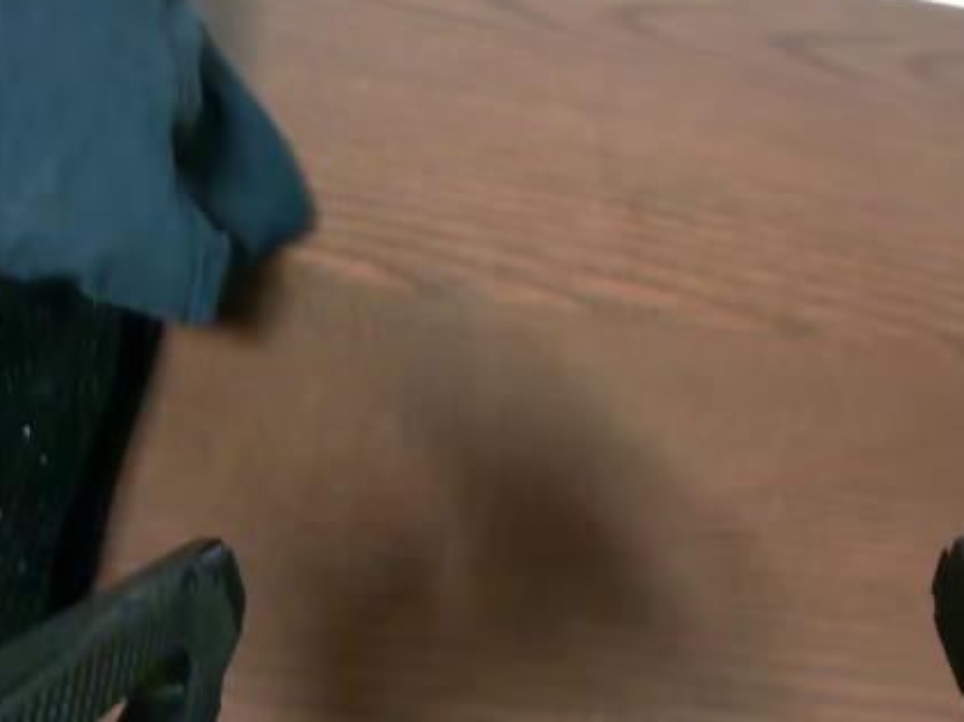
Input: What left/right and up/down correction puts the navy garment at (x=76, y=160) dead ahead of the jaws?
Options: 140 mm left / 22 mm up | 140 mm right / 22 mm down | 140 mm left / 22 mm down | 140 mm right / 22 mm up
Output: 140 mm left / 22 mm up
